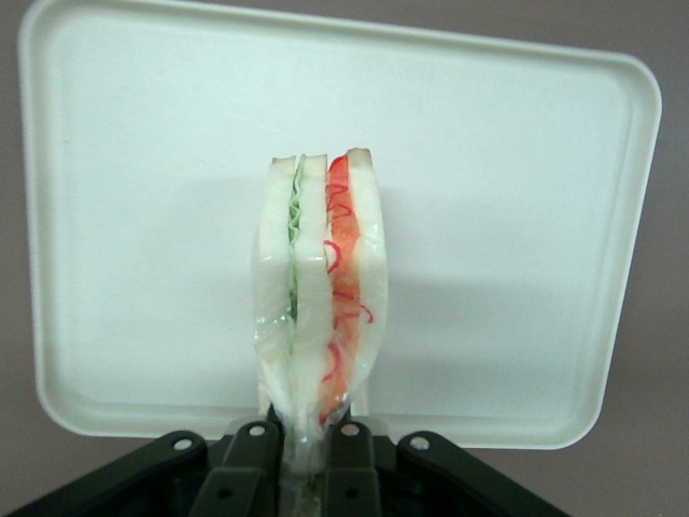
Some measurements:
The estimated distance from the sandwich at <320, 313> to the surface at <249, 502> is 52 millimetres.
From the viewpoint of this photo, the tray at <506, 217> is 280 millimetres away.
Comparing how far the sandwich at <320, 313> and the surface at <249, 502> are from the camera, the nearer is the surface at <249, 502>.
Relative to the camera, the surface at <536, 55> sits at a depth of 263 millimetres.
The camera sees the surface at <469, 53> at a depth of 260 millimetres.
